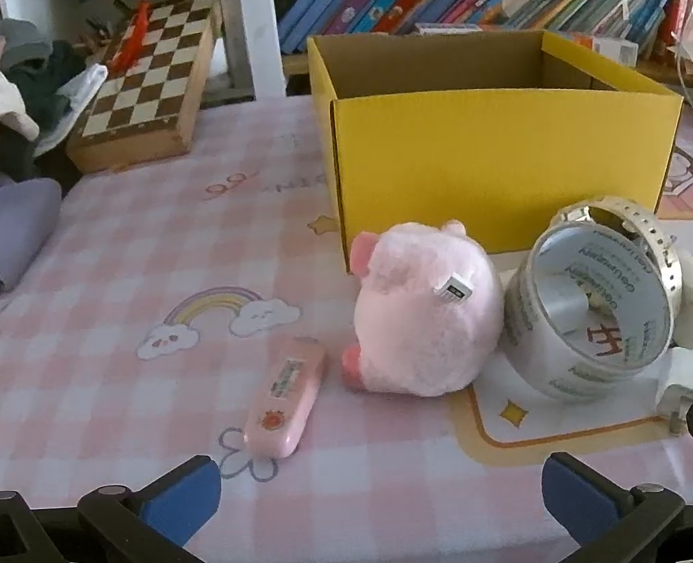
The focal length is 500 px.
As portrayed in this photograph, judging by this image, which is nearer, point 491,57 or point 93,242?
point 93,242

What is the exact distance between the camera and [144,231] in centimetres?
40.2

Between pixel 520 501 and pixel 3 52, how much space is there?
0.703 metres

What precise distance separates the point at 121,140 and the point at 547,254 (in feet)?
1.473

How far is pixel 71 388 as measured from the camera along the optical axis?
27.0 centimetres

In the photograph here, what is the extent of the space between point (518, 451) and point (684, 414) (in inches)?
3.57

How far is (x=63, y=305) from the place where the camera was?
0.335m

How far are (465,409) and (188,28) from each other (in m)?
0.579

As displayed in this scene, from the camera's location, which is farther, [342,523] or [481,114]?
[481,114]

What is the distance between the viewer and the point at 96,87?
52.8 cm

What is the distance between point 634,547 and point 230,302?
0.282 metres

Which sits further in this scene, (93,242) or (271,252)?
(93,242)

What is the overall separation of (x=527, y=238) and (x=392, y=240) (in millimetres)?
154

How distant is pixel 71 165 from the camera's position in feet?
1.670

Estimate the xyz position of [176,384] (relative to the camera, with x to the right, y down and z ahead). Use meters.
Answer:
(-0.096, 0.056, 0.266)

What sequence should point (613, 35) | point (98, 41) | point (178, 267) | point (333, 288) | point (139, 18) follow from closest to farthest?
point (333, 288) < point (178, 267) < point (139, 18) < point (613, 35) < point (98, 41)

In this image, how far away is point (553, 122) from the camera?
0.272 metres

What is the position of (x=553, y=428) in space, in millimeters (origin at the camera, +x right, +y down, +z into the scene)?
(100, 70, 221)

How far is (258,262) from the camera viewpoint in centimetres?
34.7

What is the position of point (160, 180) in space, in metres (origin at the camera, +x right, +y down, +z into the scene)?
(-0.187, -0.105, 0.477)

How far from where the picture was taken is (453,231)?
27.0 centimetres

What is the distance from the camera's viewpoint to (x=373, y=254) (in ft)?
0.700

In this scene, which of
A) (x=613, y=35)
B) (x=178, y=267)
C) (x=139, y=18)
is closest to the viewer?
(x=178, y=267)
